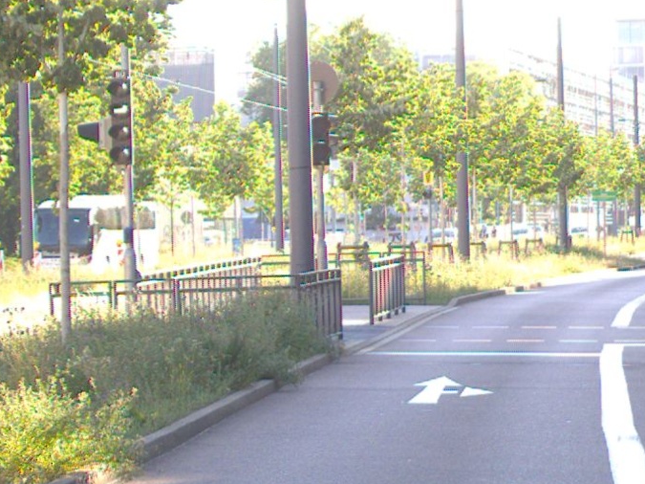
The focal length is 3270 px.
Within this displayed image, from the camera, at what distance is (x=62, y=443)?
60.9 ft

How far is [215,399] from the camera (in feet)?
83.0

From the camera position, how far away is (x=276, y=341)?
2918 cm

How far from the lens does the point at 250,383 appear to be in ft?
91.2

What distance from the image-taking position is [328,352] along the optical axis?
3549 cm

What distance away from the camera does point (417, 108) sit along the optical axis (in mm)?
61616

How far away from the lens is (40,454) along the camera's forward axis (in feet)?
61.0
